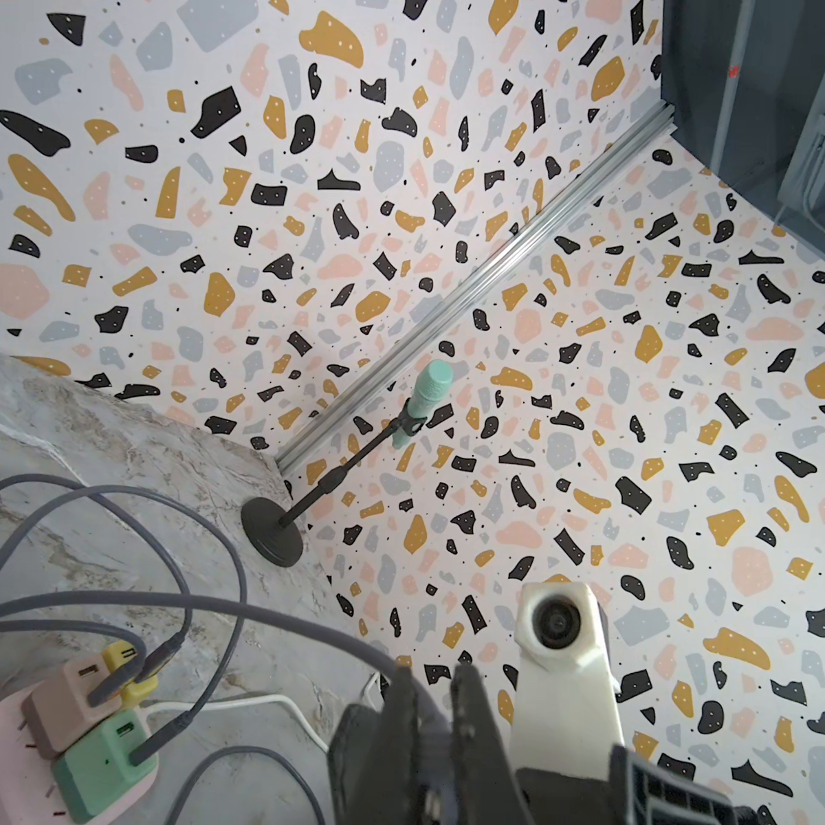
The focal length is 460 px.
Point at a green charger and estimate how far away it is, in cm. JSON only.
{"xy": [95, 775], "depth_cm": 27.5}
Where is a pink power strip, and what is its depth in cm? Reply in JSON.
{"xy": [8, 786], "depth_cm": 26.5}
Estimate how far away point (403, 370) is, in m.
0.90
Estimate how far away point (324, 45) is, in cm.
50.4
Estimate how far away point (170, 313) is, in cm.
61.1
